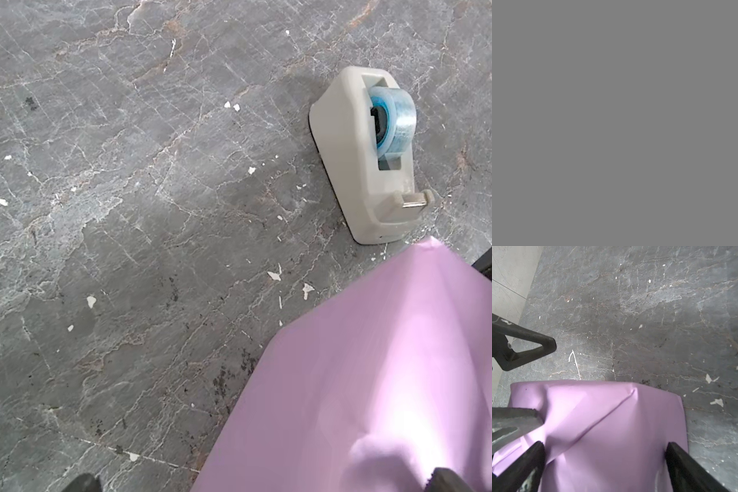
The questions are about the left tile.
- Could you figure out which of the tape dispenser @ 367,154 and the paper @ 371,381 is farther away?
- the tape dispenser
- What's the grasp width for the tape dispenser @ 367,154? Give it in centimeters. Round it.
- 6 cm
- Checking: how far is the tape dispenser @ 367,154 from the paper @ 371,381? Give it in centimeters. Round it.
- 20 cm
